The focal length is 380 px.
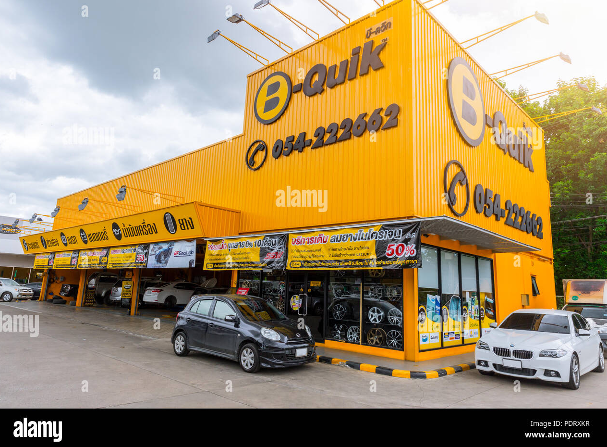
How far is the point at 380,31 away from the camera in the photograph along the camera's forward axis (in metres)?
12.1

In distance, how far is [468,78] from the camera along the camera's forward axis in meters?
14.0

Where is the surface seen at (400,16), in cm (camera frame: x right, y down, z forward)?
(301, -642, 1161)

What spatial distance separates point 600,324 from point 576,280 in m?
5.84

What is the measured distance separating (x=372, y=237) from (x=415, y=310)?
222cm

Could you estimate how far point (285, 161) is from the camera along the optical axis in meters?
13.9

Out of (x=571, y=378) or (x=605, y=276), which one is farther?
(x=605, y=276)

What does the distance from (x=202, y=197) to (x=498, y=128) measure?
13239 mm

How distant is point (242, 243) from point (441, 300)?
6800 millimetres

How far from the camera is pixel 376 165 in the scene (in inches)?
443

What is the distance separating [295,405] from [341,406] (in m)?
0.70

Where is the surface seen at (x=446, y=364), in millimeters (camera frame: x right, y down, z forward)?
(3639, 3577, 9568)

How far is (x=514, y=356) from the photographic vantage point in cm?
771

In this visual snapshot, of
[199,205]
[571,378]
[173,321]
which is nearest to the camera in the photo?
[571,378]

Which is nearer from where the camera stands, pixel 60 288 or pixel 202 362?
pixel 202 362

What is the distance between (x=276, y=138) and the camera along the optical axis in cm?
1449

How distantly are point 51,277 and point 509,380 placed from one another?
32.6 m

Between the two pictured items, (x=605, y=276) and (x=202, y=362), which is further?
(x=605, y=276)

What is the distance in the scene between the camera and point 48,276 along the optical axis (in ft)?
96.5

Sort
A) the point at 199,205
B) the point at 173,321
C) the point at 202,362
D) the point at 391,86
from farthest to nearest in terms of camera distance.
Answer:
1. the point at 173,321
2. the point at 199,205
3. the point at 391,86
4. the point at 202,362

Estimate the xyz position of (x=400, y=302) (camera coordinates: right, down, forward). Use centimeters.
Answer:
(267, 215, 1032)

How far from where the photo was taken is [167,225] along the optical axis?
1545 cm

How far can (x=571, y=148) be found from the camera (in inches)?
1150
